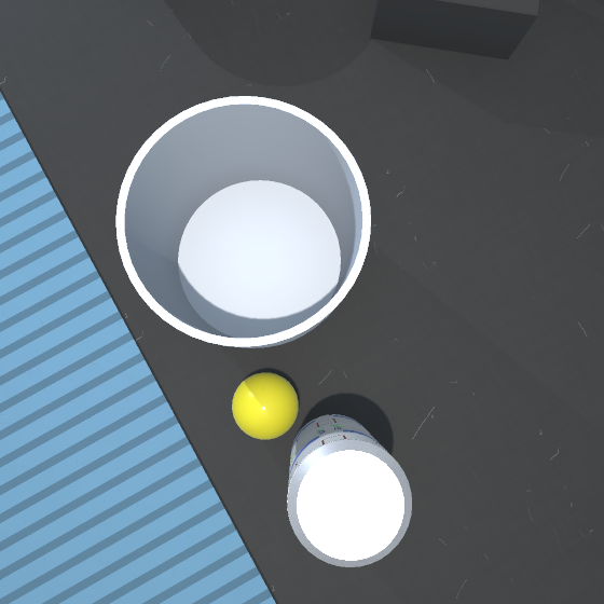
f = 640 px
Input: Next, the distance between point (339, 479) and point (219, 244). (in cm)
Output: 18.9 cm
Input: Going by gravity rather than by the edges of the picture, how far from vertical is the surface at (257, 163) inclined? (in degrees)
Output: 2 deg
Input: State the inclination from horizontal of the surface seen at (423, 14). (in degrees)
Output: 90 deg
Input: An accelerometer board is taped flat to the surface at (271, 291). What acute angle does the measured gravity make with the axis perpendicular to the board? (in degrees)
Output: 0 deg
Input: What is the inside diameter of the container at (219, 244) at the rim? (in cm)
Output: 10.7 cm
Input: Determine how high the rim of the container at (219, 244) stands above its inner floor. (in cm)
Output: 11.7 cm
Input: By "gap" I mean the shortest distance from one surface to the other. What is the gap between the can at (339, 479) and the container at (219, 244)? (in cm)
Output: 4.8 cm
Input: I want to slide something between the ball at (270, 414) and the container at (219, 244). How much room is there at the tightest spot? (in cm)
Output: 1.5 cm
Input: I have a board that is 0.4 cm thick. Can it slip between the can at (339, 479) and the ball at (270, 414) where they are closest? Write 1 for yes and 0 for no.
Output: 1
